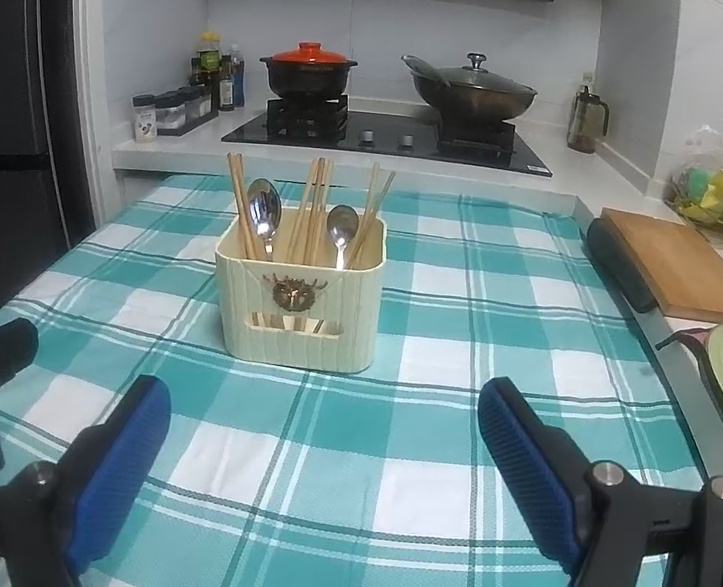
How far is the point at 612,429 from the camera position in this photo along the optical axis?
406 mm

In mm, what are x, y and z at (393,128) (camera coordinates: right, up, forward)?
(89, 433, 1135)

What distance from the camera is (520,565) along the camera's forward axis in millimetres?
289

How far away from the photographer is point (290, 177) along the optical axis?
88.4 centimetres

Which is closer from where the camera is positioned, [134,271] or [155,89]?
[134,271]

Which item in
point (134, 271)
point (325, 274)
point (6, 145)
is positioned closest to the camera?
point (325, 274)

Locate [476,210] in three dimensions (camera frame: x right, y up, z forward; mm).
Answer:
(225, 156, 841)

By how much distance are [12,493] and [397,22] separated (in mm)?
1422

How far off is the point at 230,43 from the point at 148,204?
803 millimetres

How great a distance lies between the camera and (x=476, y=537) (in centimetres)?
31.3

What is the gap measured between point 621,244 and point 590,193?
276 millimetres

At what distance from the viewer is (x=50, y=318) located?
1.554ft

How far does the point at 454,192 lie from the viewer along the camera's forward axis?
86.3 centimetres

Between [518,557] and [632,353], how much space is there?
1.106 feet

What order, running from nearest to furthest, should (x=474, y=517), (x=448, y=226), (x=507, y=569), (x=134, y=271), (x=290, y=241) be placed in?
(x=507, y=569)
(x=474, y=517)
(x=290, y=241)
(x=134, y=271)
(x=448, y=226)

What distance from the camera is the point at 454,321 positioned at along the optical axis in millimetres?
553

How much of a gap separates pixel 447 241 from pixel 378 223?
0.891ft

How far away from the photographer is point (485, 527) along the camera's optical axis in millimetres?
320

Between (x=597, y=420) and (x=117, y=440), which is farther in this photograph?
(x=597, y=420)

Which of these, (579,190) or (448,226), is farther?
(579,190)

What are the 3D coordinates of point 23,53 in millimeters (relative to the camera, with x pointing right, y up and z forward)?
(-781, 546, 714)

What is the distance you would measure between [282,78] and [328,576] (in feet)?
3.453

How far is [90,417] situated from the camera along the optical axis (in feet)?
1.199
